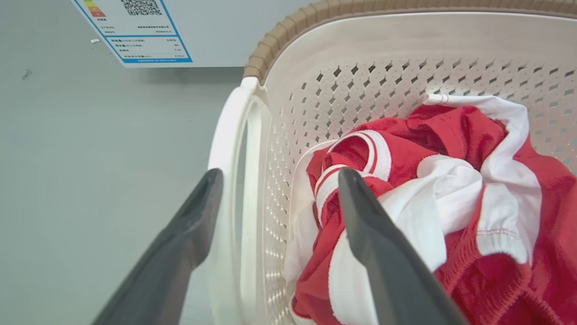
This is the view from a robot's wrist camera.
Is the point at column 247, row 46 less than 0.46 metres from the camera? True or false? true
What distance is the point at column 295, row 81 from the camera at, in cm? About 18.6 centimetres.
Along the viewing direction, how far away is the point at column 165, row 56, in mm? Around 287 millimetres.
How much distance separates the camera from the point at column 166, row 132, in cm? It's about 28.3 centimetres away.
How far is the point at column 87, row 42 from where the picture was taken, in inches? It's 12.6 inches away.
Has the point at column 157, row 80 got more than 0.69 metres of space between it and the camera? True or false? false
